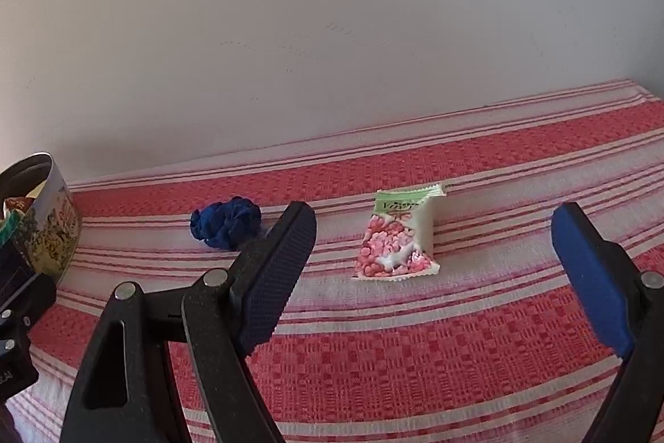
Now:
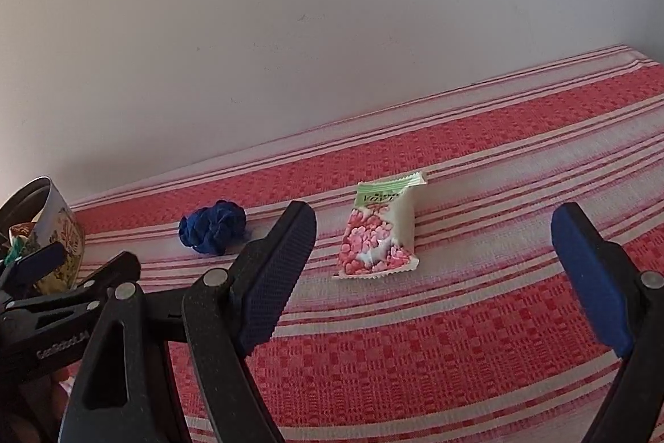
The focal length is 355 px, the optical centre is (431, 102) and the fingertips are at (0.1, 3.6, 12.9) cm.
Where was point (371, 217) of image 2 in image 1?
[393, 223]
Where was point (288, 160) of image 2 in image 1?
[302, 164]
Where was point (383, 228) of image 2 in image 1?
[405, 234]
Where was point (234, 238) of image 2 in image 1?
[247, 235]
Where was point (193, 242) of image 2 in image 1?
[205, 235]
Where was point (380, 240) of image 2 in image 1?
[402, 245]
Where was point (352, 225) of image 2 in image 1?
[372, 230]
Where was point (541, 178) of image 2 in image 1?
[550, 198]
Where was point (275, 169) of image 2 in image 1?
[289, 171]
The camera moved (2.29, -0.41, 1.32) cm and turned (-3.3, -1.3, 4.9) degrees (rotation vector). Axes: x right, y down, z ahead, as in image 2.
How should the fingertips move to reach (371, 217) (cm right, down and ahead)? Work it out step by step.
Same point in image 1: (393, 223)
Lens distortion: small
Without the rotation = (393, 223) rotated by (3.3, 1.3, -4.9) degrees = (411, 203)
Shift in x = 411 - 371 = 40 px
Pixels from centre = 411 - 431 = -20 px
Depth = (focal length * move right - pixels from centre * move ahead) / shift = (355 * 2.29 - (-20) * 1.32) / 40 = (812.95 - (-26.4)) / 40 = 839.35 / 40 = 21.0 cm
Right of the camera: about -3.7 cm
Down from the camera: about 7.1 cm
From the fingertips = (right, down, depth) - fingertips = (-3.7, 7.1, 21.0) - (0.1, 3.6, 12.9) = (-3.8, 3.5, 8.1) cm
Would closing now pinch that exact spot? no
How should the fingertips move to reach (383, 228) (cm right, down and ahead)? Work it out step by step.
Same point in image 1: (405, 234)
Lens distortion: small
Without the rotation = (405, 234) rotated by (3.3, 1.3, -4.9) degrees = (424, 212)
Shift in x = 424 - 383 = 41 px
Pixels from centre = 424 - 431 = -7 px
Depth = (focal length * move right - pixels from centre * move ahead) / shift = (355 * 2.29 - (-7) * 1.32) / 41 = (812.95 - (-9.24)) / 41 = 822.19 / 41 = 20.1 cm
Right of the camera: about -2.9 cm
Down from the camera: about 7.5 cm
From the fingertips = (right, down, depth) - fingertips = (-2.9, 7.5, 20.1) - (0.1, 3.6, 12.9) = (-3.0, 3.9, 7.2) cm
Would closing now pinch that exact spot? no
